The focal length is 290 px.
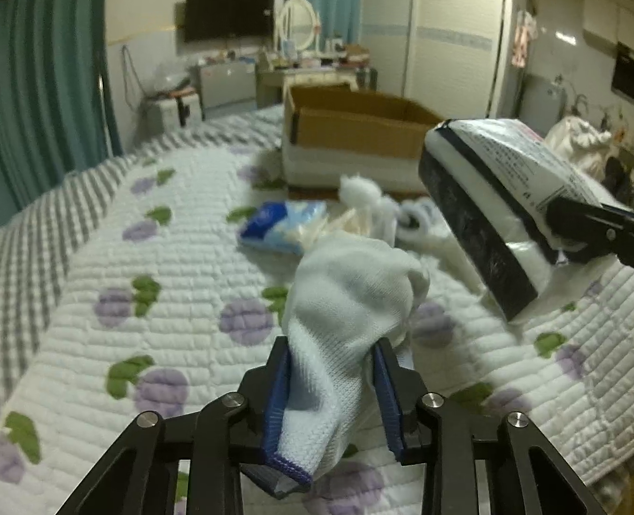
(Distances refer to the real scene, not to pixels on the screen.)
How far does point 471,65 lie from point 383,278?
2419 millimetres

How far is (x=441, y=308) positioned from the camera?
219mm

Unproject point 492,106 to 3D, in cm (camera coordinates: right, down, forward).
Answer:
(131.5, -117.7, 169.4)

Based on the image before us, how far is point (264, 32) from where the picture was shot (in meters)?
1.71

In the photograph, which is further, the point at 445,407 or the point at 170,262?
the point at 170,262

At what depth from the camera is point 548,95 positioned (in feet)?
6.38

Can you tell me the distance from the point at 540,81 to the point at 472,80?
128.4 cm

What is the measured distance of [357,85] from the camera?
83.66 inches

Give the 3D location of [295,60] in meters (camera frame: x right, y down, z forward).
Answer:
(-0.179, -1.479, 1.814)

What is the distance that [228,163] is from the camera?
15.38 inches

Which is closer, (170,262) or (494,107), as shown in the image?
(170,262)

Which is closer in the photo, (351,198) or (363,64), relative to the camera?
(351,198)

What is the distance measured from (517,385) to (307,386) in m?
0.17

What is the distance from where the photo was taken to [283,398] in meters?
0.09

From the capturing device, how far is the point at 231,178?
0.37m

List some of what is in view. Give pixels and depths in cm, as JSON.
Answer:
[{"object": "blue-and-white plastic packet", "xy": [282, 225], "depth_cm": 25.4}]

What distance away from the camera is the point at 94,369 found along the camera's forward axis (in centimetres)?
16.8

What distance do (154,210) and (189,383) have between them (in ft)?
0.74
